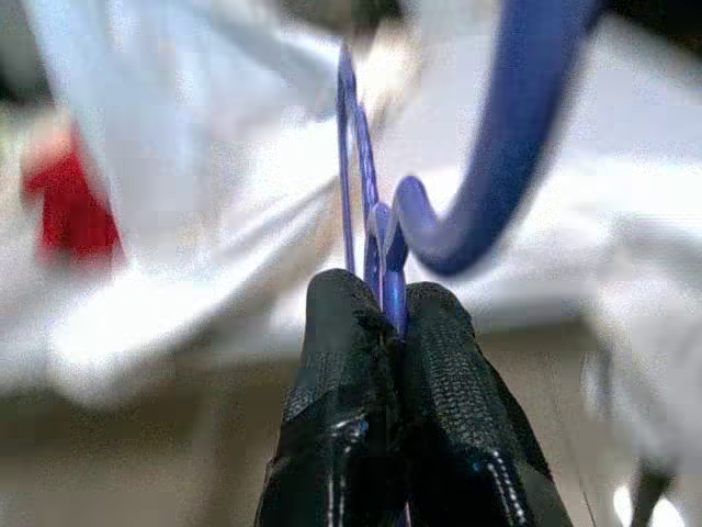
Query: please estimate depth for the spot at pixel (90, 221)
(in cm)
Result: 42.1 cm.
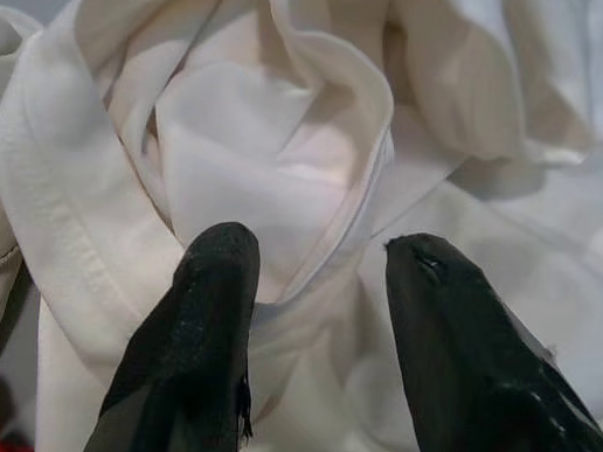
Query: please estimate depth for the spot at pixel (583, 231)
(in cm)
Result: 13.5 cm.
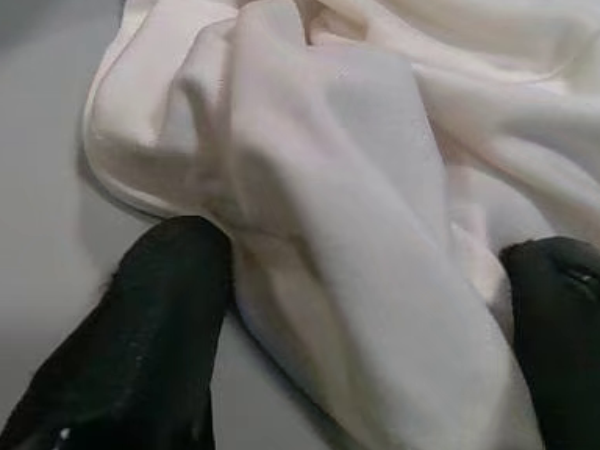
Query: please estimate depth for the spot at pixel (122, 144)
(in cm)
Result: 11.6 cm.
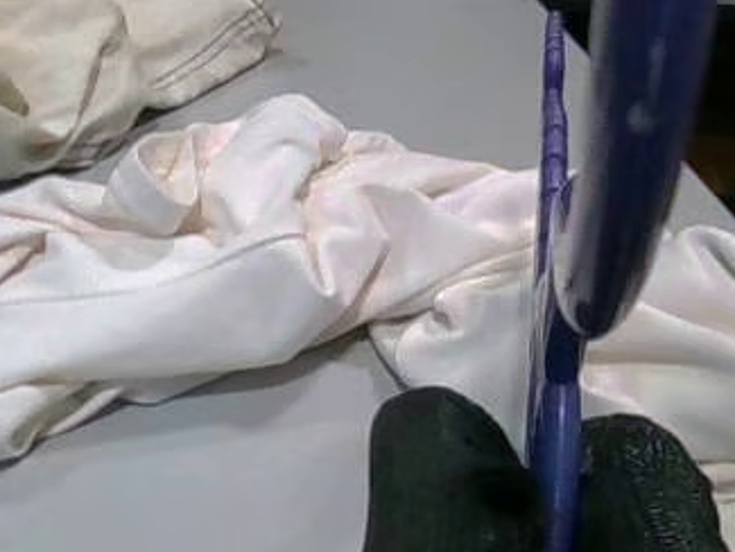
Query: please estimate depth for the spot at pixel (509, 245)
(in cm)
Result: 32.3 cm.
